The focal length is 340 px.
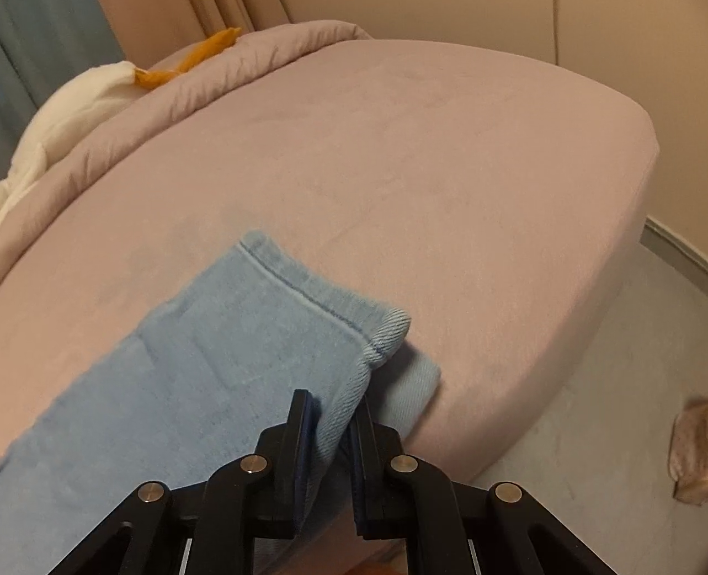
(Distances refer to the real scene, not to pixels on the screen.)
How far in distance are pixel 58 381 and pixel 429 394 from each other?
0.856 ft

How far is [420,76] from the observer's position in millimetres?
354

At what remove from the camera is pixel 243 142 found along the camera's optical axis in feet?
1.110

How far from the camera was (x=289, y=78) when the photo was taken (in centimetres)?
49.1

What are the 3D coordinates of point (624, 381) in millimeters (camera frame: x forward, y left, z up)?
(493, -535, -169)

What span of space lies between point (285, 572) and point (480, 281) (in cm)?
15.2

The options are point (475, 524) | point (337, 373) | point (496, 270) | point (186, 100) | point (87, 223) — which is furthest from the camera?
point (186, 100)

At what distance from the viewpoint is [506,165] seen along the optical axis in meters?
0.208

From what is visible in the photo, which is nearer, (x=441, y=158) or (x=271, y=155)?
(x=441, y=158)

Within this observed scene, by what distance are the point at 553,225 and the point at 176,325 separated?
220 mm

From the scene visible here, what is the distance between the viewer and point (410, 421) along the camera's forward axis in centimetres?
11.8

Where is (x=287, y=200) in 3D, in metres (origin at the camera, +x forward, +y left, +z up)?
(0.233, 0.046, 0.062)

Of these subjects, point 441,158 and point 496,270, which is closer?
point 496,270

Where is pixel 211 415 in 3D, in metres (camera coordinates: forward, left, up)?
(0.131, 0.062, -0.055)

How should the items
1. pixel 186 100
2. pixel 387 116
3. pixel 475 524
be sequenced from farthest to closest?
pixel 186 100 → pixel 387 116 → pixel 475 524

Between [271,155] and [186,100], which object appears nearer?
[271,155]

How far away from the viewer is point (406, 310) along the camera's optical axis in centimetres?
15.2

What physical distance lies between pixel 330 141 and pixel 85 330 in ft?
0.852

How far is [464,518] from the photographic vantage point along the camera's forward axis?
6.0 centimetres

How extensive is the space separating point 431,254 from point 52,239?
578 mm

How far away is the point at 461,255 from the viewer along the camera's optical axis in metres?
0.166

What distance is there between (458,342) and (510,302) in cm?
3.2

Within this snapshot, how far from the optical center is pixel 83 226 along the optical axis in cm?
35.9
